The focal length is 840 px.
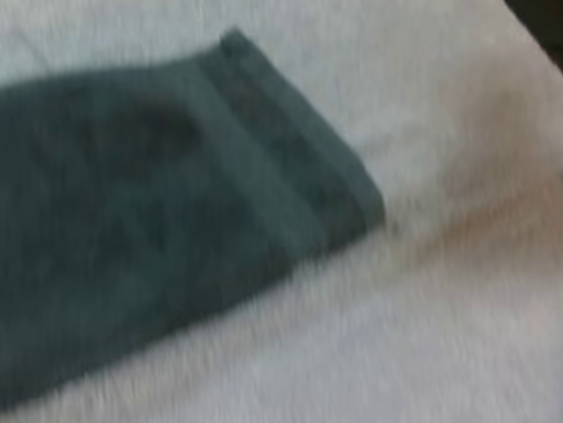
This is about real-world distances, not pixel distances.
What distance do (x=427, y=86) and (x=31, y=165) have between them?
270 mm

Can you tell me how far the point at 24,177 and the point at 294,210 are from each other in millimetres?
131

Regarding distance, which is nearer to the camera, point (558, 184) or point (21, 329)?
point (21, 329)

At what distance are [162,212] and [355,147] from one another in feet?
0.445

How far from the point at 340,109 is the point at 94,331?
210mm

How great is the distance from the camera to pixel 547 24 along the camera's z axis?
1.058m

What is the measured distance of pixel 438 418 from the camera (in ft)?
1.303

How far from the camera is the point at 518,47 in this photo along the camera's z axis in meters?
0.617

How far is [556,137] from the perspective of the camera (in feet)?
1.888

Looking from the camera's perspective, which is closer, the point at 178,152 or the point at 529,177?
the point at 178,152

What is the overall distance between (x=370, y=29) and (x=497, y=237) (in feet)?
0.511

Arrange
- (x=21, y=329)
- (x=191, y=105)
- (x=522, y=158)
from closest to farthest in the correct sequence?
(x=21, y=329), (x=191, y=105), (x=522, y=158)

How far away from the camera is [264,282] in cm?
38.7

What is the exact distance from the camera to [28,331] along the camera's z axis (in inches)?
12.69

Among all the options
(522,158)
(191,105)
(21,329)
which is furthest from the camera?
(522,158)

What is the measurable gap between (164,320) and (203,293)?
0.023 metres

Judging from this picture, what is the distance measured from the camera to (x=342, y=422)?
370mm

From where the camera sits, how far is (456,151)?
51.3 centimetres

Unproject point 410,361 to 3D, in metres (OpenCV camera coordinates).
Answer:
(0.062, 0.073, 0.408)

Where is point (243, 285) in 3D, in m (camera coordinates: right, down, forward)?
(-0.017, 0.033, 0.380)

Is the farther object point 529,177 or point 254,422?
point 529,177

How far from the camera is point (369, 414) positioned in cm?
37.9

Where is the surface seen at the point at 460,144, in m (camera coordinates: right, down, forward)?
(0.110, -0.041, 0.519)
